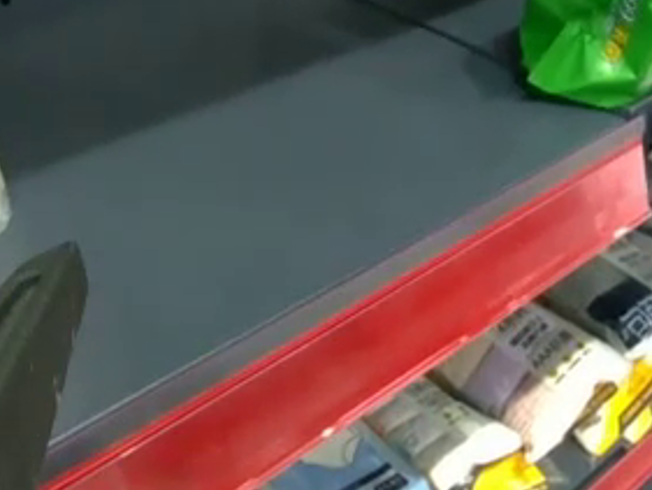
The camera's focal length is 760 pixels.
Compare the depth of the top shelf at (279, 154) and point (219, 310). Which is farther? top shelf at (279, 154)
